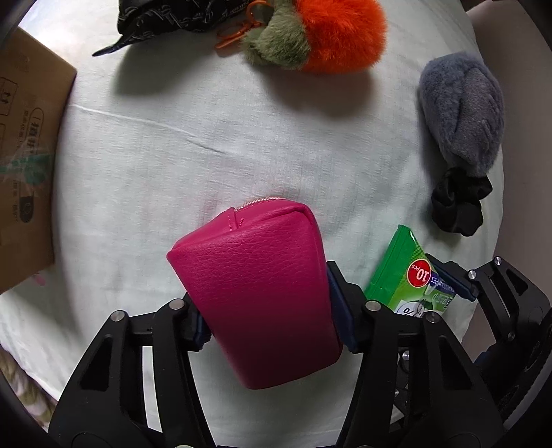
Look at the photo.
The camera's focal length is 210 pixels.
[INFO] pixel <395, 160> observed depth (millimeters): 132
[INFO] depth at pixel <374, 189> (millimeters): 132
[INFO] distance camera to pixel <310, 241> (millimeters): 84
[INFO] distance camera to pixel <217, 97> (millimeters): 110
